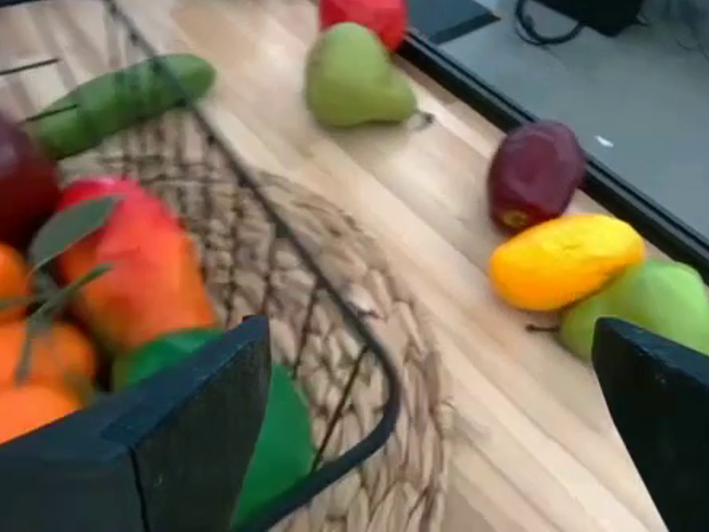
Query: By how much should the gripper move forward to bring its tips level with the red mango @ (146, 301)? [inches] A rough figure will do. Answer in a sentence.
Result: Along the gripper's pointing direction, the red mango @ (146, 301) lies ahead of the fingertips by 4 in.
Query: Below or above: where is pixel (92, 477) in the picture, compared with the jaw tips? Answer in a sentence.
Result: Pixel (92, 477) appears below the jaw tips in the picture.
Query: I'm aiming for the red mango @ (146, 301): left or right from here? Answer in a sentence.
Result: Relative to my fingers, the red mango @ (146, 301) is on my left.
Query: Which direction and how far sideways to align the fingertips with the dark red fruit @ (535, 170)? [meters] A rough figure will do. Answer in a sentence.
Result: The TCP must translate sideways to align with the dark red fruit @ (535, 170), by 0.09 m to the right.
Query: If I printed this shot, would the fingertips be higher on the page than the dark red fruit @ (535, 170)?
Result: No.
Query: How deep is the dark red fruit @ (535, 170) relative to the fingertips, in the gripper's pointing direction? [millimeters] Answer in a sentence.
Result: The along-axis distance from the fingertips to the dark red fruit @ (535, 170) works out to 255 mm.
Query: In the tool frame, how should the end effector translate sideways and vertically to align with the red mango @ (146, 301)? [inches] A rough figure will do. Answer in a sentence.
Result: The sideways and vertical offset from the gripper's axis to the red mango @ (146, 301) is 5 in to the left and 2 in down.
